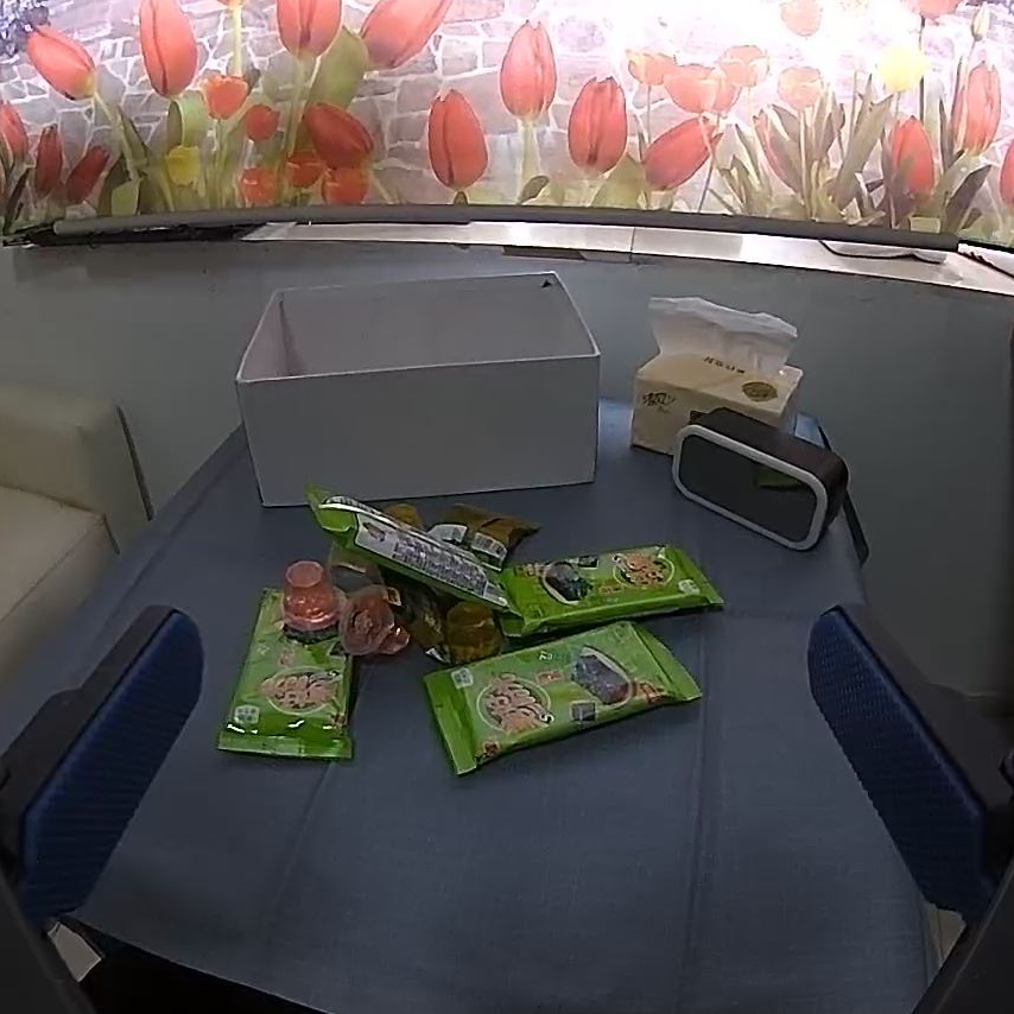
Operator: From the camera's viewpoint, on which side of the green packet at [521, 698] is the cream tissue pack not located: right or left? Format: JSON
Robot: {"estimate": "left"}
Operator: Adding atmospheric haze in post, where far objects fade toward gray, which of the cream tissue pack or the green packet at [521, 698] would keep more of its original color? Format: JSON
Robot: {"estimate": "the green packet"}
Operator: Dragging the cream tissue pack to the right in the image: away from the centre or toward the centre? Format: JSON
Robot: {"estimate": "away from the centre"}
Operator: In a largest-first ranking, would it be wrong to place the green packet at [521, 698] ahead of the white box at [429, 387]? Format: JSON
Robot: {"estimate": "yes"}
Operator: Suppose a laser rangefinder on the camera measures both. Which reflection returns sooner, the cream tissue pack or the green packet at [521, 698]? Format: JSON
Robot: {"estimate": "the green packet"}
